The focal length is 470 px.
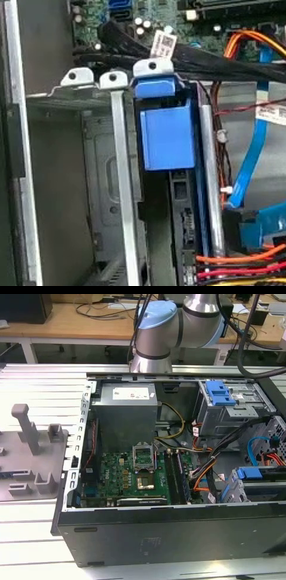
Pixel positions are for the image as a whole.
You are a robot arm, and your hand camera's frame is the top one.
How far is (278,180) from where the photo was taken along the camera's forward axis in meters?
0.35

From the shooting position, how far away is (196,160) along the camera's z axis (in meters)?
0.21

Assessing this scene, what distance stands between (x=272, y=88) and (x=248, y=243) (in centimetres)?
11.9

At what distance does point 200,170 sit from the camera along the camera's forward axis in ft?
0.69

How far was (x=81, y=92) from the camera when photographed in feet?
0.73

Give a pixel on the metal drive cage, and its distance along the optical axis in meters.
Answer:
(122, 187), 0.207 meters

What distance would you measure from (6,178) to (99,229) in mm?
178

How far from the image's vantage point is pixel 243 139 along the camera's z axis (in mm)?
349

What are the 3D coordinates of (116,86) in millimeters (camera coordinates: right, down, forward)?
(-12, -24, 201)

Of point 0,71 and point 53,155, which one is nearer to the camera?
point 0,71

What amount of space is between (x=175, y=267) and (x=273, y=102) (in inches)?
5.02

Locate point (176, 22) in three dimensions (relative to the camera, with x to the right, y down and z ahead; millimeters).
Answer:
(25, -88, 336)

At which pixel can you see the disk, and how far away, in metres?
(182,212), 0.206 metres

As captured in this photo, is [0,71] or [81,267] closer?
[0,71]

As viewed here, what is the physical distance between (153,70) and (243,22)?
0.504ft

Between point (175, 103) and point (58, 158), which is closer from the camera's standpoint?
point (175, 103)

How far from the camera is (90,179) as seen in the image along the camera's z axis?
365 millimetres

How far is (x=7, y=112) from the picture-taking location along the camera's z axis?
199 millimetres

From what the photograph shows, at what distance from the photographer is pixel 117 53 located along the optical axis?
30.0cm
